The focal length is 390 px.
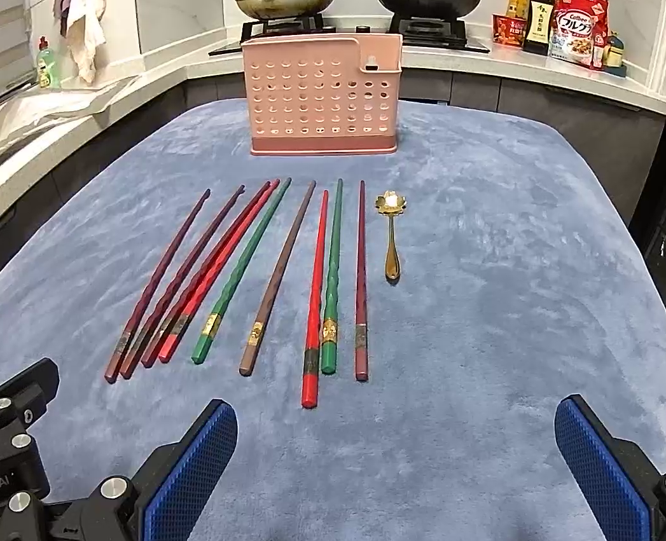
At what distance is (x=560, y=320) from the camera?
9.99 inches

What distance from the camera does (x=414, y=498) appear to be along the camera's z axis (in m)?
0.172

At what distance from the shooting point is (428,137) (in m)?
0.515

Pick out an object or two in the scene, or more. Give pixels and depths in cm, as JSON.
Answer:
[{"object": "small gold spoon", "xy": [390, 236], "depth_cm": 33.8}, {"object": "pink perforated holder", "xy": [322, 95], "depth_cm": 43.1}]

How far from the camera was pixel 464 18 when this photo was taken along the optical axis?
1.184m

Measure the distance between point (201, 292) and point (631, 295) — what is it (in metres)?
0.355

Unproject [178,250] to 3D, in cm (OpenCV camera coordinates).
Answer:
(-14.1, -1.9, 34.0)

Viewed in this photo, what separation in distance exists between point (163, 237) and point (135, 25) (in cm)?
87.9

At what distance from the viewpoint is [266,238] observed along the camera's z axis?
0.345m

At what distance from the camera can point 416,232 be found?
34.0 centimetres

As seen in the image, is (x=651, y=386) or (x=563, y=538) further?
(x=651, y=386)

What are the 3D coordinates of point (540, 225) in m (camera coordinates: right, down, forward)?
(0.200, -0.046, 0.345)

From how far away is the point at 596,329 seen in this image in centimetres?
24.3

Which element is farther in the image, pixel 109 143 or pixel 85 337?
pixel 109 143

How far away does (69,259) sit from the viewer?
1.142 feet

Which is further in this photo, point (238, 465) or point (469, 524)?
point (238, 465)

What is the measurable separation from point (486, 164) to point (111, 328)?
17.27 inches

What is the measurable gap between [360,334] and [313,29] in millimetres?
1160
